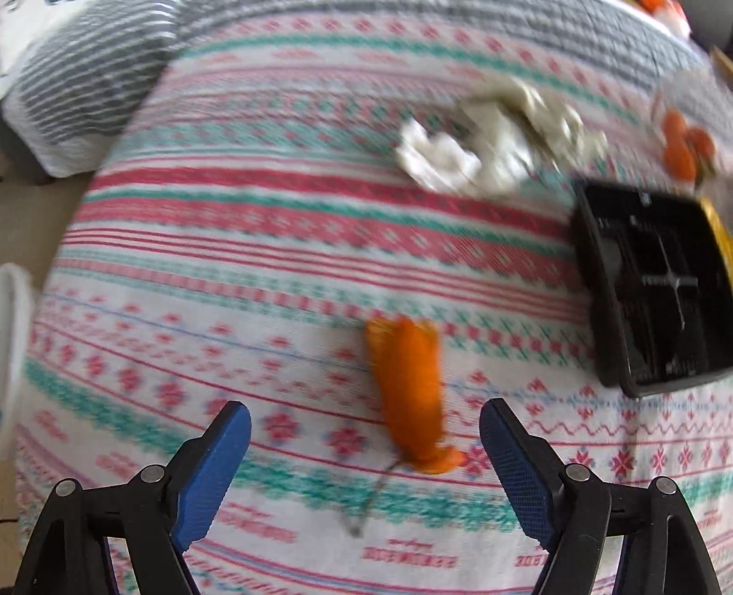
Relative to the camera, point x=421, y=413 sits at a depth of 0.130 m.
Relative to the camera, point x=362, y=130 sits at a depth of 0.206 m.
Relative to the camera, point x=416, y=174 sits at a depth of 0.180 m.
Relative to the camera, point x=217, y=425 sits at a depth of 0.086 m.
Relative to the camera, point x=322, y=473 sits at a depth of 0.138 m.
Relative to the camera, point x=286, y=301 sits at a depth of 0.166 m.
